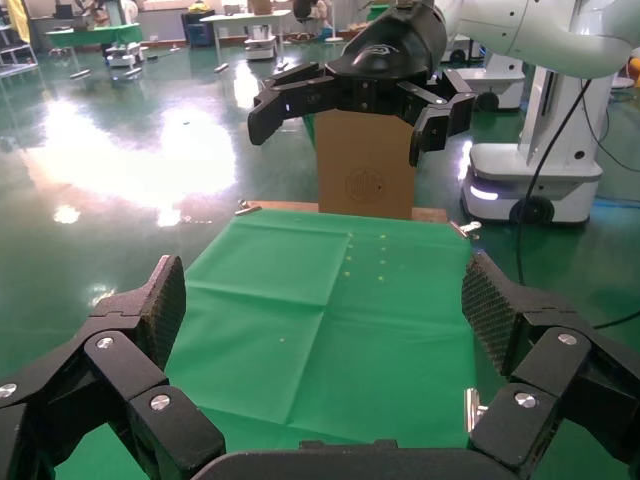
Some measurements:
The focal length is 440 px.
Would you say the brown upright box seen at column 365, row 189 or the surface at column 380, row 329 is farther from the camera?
brown upright box seen at column 365, row 189

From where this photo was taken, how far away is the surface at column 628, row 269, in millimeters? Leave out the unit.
1834

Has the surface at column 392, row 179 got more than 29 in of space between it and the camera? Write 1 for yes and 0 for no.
1

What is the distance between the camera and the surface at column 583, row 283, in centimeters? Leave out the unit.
174.2

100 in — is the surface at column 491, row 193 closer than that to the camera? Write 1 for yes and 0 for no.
1

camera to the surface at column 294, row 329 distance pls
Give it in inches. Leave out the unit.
31.0

